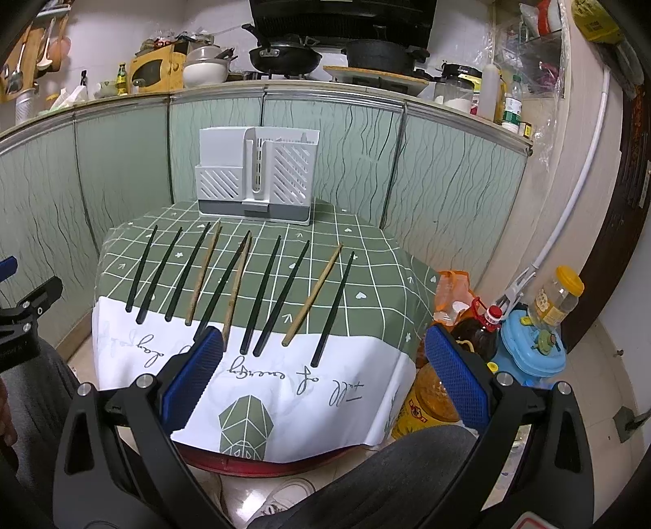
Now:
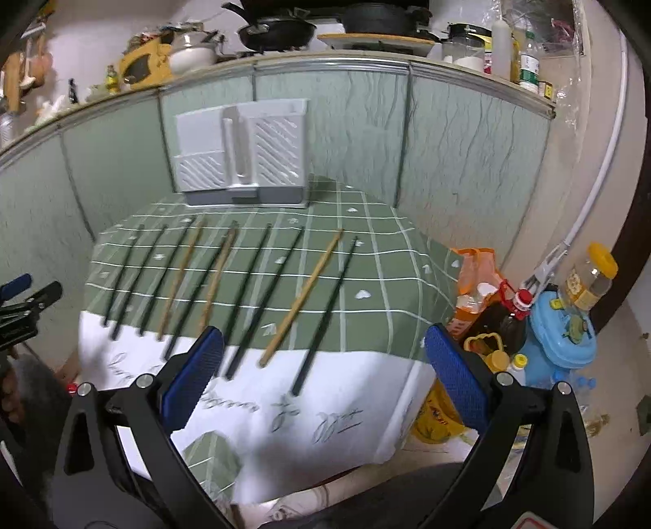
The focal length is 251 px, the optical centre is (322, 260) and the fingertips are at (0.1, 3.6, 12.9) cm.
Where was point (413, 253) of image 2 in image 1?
[399, 267]
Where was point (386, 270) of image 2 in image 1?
[378, 279]
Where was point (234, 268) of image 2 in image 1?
[252, 269]
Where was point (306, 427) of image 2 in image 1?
[324, 391]
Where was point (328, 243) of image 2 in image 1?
[331, 256]
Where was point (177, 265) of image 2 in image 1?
[199, 264]
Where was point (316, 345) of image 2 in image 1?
[328, 330]
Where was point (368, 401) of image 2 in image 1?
[368, 378]
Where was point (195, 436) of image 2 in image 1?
[232, 401]
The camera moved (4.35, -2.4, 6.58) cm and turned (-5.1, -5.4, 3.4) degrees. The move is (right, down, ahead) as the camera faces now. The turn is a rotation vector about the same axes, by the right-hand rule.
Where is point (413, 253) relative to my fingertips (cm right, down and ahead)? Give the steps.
Match in image 1: (399, 267)
Lens distortion: small
With the camera's turn undone = (399, 267) rotated by (5.1, 5.4, -3.4) degrees = (426, 239)
Disparity in y = 239 − 253 = -14 px
Pixels from centre = 239 − 260 = -21 px
Depth = (focal length × move down − pixels from centre × move ahead) ÷ disparity = (251 × (-2.4) − (-21) × 6.58) ÷ (-14) = (-602.4 − (-138.18)) ÷ (-14) = -464.22 ÷ (-14) = 33.2 cm
Right of the camera ≈ 12.5 cm
Down from the camera ≈ -0.9 cm
Offset = (right, down, depth) − fingertips = (12.5, -0.9, 33.2) − (0.1, 3.6, 12.9) = (12.4, -4.5, 20.3) cm
Would closing now pinch that exact spot? no
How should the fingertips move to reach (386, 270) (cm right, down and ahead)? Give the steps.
Match in image 1: (378, 279)
Lens distortion: small
With the camera's turn undone = (378, 279) rotated by (5.1, 5.4, -3.4) degrees = (404, 253)
Disparity in x = 404 − 386 = 18 px
Pixels from centre = 404 − 322 = 82 px
Depth = (focal length × move right − pixels from centre × move ahead) ÷ disparity = (251 × 4.35 − 82 × 6.58) ÷ 18 = (1091.85 − 539.56) ÷ 18 = 552.29 ÷ 18 = 30.7 cm
Right of the camera ≈ 8.0 cm
Down from the camera ≈ 1.3 cm
Offset = (right, down, depth) − fingertips = (8.0, 1.3, 30.7) − (0.1, 3.6, 12.9) = (7.9, -2.3, 17.8) cm
Would closing now pinch that exact spot? no
